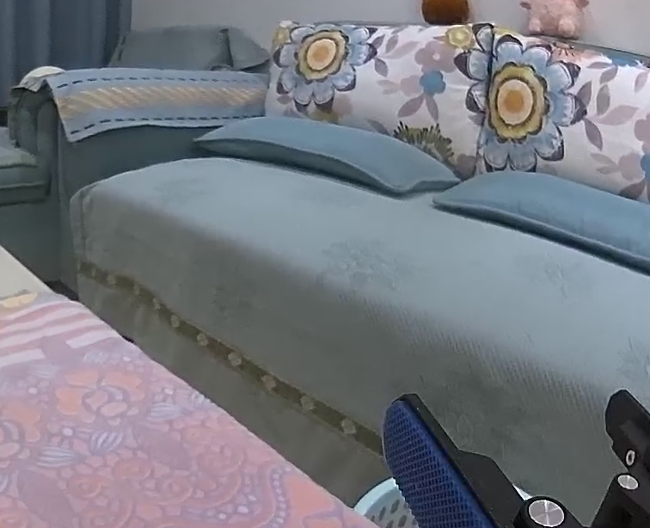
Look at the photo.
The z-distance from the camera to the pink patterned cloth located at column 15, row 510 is 0.276 m.
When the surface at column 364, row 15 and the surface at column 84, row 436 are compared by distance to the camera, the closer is the surface at column 84, row 436.
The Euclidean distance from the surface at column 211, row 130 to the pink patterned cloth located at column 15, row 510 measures 1.267 m.
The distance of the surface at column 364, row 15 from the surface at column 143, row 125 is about 0.860 m.
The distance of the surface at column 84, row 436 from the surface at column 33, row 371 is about 0.105 m.
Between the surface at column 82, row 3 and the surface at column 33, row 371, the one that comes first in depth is the surface at column 33, row 371.
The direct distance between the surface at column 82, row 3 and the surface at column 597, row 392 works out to 2.606 m.
